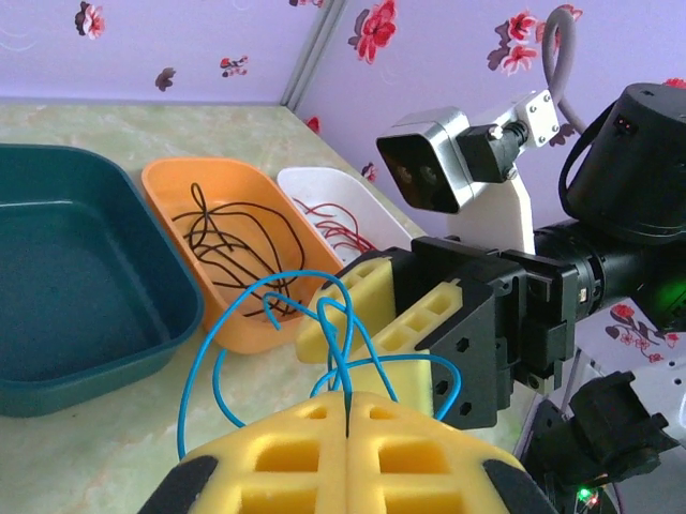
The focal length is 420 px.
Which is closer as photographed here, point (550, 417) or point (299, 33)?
point (550, 417)

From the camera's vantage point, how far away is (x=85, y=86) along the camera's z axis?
0.59 m

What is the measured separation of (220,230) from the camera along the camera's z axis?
1.669 feet

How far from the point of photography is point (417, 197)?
7.70 inches

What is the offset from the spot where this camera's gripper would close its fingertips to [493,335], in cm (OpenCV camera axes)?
(5.7, 0.1, 6.6)

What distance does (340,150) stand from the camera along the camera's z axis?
0.93 metres

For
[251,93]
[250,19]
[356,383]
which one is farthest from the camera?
[251,93]

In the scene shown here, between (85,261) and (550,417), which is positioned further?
(550,417)

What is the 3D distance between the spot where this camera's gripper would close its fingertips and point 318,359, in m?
0.11

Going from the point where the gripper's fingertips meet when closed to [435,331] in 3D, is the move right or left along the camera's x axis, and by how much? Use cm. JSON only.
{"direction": "right", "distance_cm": 3.3}

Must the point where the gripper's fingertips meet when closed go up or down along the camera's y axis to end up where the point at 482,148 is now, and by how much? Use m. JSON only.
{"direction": "up", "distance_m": 0.072}

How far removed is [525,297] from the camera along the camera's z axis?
0.574 ft

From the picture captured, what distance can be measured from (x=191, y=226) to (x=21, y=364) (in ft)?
0.74

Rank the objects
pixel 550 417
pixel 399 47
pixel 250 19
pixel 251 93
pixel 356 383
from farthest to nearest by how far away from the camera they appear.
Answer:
pixel 251 93 → pixel 399 47 → pixel 250 19 → pixel 550 417 → pixel 356 383

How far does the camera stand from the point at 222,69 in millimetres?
752

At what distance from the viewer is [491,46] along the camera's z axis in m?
0.71

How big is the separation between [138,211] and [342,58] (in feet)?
2.03

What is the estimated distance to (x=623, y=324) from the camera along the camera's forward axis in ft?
2.32

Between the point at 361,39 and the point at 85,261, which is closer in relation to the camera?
the point at 85,261

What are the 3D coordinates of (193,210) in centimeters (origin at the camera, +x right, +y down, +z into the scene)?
(-18.3, -5.7, 51.5)

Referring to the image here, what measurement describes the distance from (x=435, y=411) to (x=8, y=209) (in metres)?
0.43

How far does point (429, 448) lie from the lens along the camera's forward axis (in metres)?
0.07

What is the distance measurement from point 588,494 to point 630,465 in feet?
0.40

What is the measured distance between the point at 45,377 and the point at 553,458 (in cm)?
50.9

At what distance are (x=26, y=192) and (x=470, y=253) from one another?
420mm

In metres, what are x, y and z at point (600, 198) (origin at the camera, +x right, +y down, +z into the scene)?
(0.124, -0.028, 0.202)

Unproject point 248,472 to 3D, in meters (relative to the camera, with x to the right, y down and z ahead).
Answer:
(-0.014, 0.031, 0.061)
